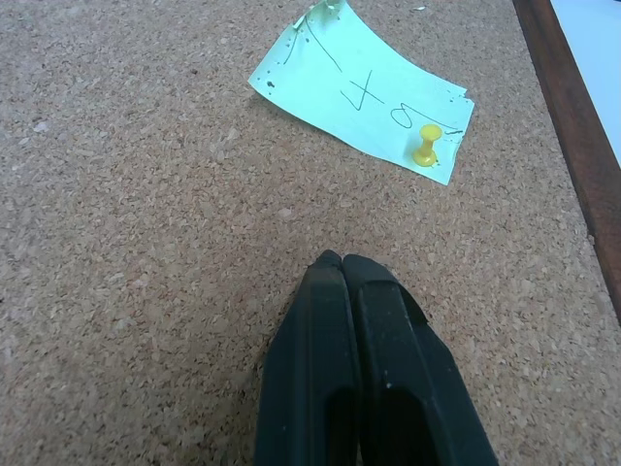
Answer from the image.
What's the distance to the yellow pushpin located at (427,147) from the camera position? It's roughly 12.3 cm from the lens.
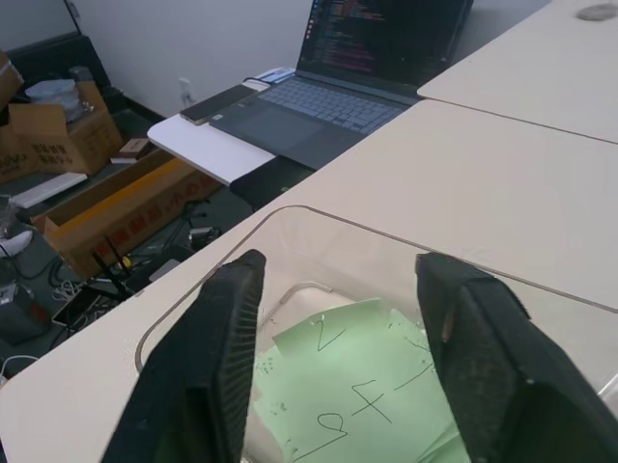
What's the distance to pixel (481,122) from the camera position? It's roughly 33.0 cm from the lens.
